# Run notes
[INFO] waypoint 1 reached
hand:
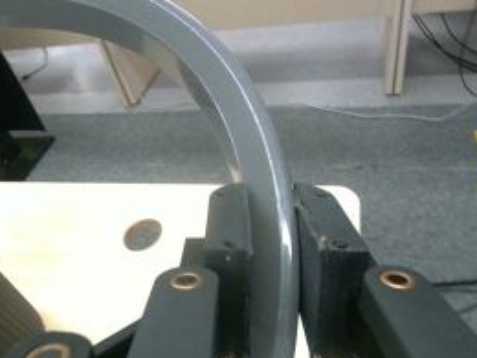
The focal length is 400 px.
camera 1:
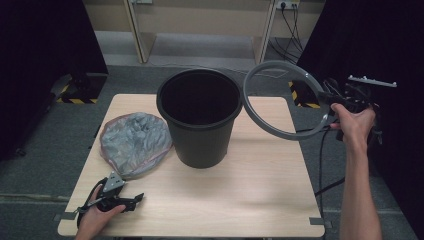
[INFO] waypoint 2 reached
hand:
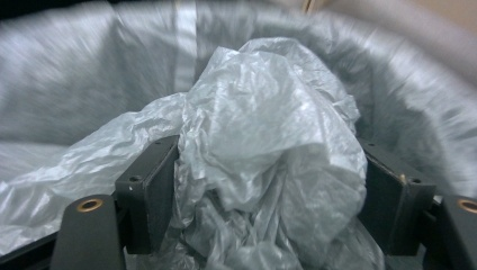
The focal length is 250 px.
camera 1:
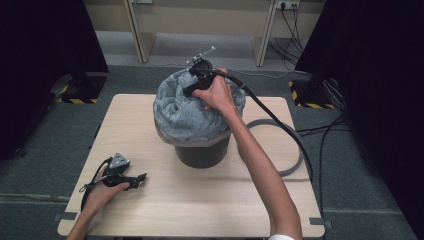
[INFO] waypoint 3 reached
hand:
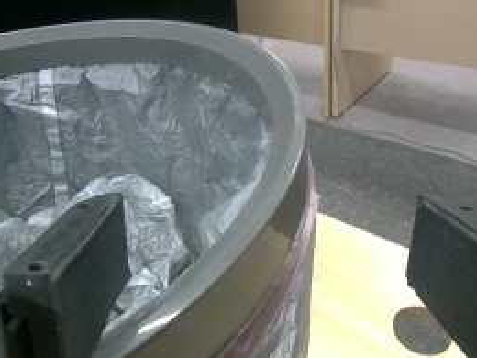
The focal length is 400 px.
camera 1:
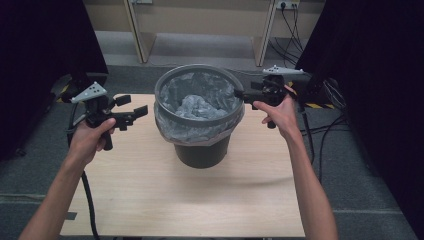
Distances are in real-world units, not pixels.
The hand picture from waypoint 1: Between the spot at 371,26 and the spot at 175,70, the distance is 7.2 feet.
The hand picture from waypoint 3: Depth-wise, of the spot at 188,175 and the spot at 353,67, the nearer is the spot at 188,175.
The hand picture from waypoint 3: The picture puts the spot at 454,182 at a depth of 4.6 feet.
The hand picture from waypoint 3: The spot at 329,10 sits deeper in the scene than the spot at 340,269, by 3.8 feet.
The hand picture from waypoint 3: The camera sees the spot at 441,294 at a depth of 0.3 feet.
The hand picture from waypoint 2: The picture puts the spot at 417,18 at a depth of 5.4 feet.
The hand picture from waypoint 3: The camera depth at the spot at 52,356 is 0.2 feet.
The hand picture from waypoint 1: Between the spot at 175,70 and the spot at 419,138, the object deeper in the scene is the spot at 419,138.
